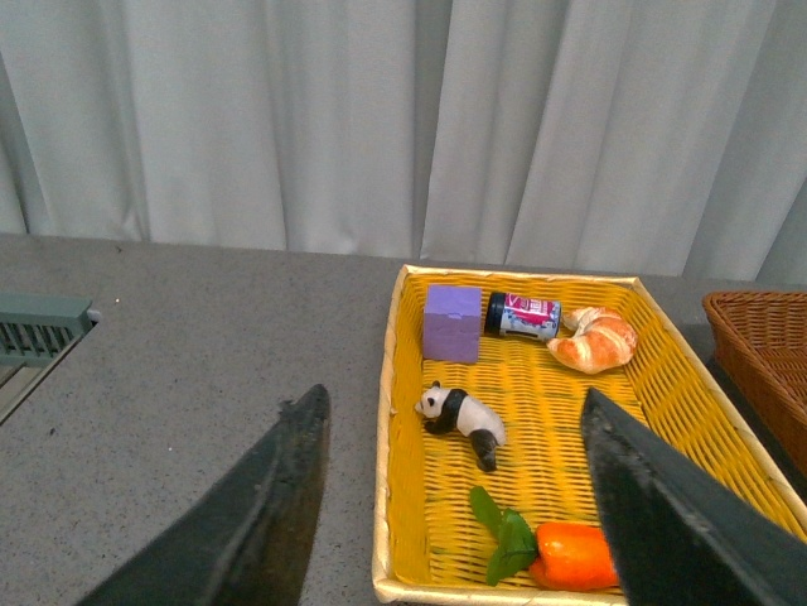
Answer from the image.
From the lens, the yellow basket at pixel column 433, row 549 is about 35.8 centimetres away.
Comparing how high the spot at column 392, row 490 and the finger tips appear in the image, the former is lower.
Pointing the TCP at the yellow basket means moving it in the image down.
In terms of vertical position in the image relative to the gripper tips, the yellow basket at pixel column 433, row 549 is further down.
